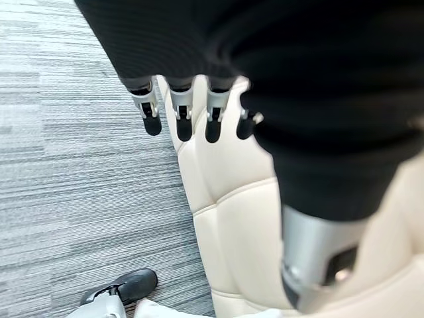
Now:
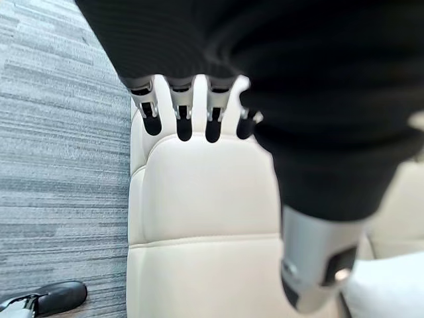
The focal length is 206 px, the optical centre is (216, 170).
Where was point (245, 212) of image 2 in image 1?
[371, 282]
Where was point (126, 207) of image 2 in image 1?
[194, 246]
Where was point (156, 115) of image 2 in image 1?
on the gripper
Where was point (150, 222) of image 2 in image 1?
[242, 293]
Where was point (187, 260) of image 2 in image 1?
out of view
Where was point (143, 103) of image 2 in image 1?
on the gripper
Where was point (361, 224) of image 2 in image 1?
on the gripper
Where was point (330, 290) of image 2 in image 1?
on the gripper
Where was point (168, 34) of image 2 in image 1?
on the gripper
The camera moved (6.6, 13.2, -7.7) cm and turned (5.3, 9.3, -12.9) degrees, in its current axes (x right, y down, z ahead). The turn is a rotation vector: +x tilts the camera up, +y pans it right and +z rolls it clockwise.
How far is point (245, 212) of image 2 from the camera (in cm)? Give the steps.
Match in image 1: (371, 282)
Lens distortion: small
Corrected for the turn = (371, 282) rotated by (-5.3, -9.3, 12.9) degrees = (303, 324)
Parallax in y = 324 − 212 = 112 px
Pixels from centre = 324 − 170 = 154 px
Depth = (focal length × move down − pixels from centre × move ahead) ÷ parallax = (206 × 13.2 − 154 × (-7.7)) ÷ 112 = (2719.2 − (-1185.8)) ÷ 112 = 3905 ÷ 112 = 34.9 cm
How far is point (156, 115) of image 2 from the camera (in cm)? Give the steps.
Match in image 1: it moves with the camera, so can't triangulate
Depth ≈ 14.8 cm
